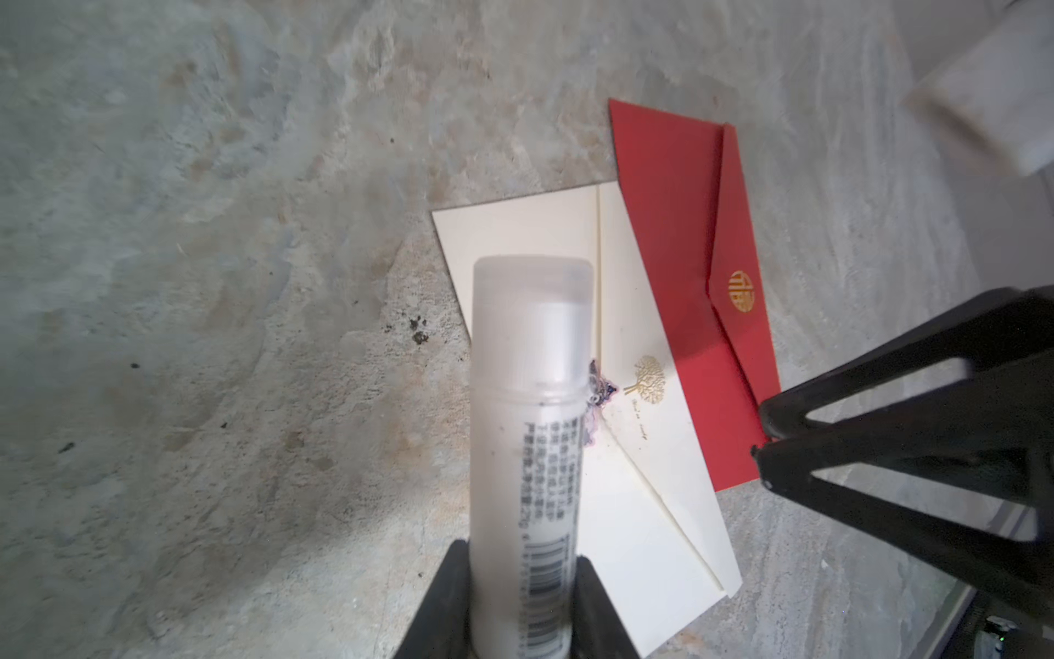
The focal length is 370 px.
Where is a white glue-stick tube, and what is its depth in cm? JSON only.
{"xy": [532, 294], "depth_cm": 6.8}
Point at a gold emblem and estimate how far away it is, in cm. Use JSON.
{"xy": [741, 286], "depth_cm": 24.2}
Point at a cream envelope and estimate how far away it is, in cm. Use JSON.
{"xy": [653, 536], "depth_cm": 19.0}
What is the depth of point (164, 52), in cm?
13.7
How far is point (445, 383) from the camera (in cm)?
16.2
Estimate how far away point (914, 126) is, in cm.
38.1
